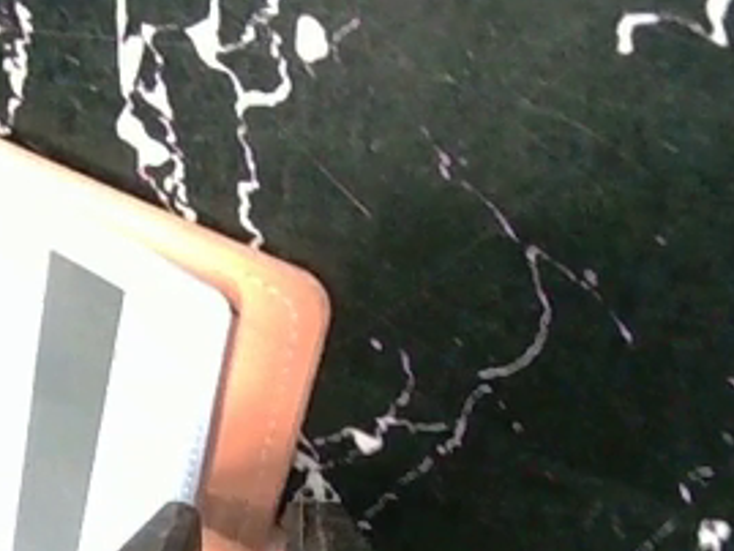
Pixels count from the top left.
[request] How far into the scene is the surface at (328, 105), counting from the camera in centimeters? Answer in JSON.
[reply] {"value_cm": 12}
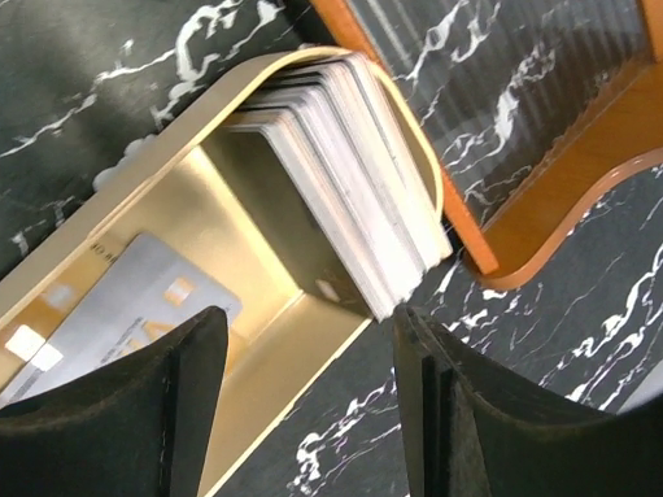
[request] How far into the scene is the surface at (130, 404), counting from the camera in centimeters? Answer in JSON.
[reply] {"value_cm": 8}
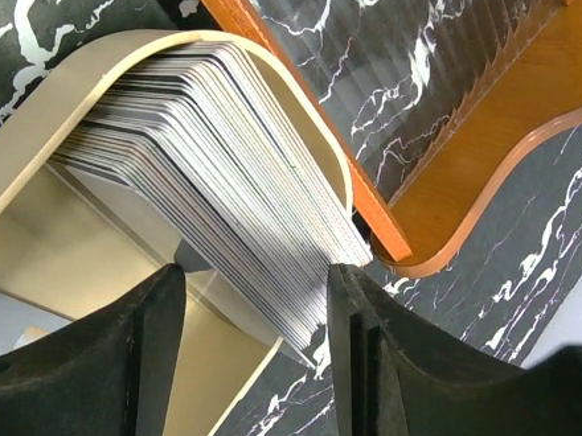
[request] How far into the scene is the surface at (492, 65), counting from the camera in centimeters? Answer in JSON.
[reply] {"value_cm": 27}
